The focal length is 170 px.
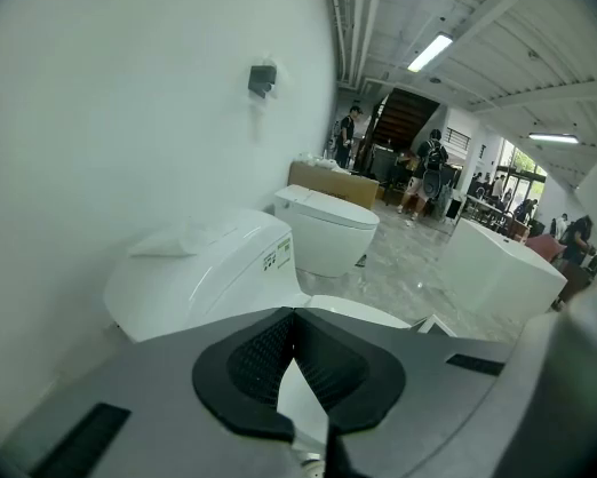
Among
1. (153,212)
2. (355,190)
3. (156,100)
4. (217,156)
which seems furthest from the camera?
(355,190)

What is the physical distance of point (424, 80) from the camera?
2.29m

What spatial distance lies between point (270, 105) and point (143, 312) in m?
1.05

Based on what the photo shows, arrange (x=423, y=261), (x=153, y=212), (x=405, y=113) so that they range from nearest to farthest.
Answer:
(x=153, y=212) → (x=423, y=261) → (x=405, y=113)

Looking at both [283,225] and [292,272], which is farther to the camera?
[292,272]

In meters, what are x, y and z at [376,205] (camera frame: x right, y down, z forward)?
(1.678, -0.695, 3.464)

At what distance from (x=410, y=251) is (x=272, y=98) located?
207.3 cm

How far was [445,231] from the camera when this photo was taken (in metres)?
2.94

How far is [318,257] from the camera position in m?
1.18

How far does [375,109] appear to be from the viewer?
4.01 metres

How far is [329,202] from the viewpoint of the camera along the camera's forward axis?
117.5 centimetres

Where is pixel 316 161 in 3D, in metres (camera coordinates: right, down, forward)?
(0.173, -0.733, 1.537)

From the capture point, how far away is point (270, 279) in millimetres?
408

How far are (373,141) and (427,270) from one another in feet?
14.46

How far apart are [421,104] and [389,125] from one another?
3.590 feet

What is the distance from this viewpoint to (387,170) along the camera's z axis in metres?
3.81

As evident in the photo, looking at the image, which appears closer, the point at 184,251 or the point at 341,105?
the point at 184,251

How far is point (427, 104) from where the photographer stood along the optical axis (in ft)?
10.06

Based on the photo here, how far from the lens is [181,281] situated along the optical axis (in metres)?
0.19

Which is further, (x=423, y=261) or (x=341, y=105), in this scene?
(x=341, y=105)

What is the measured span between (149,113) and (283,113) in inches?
37.36

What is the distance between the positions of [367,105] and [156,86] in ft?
18.81

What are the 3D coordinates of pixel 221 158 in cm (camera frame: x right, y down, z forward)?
(-30.4, -31.3, 59.5)
